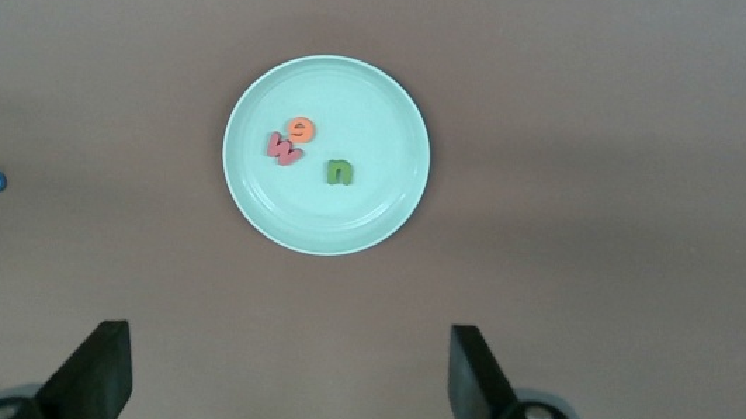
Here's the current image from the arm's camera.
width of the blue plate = 19.9 cm
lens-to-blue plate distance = 53.0 cm
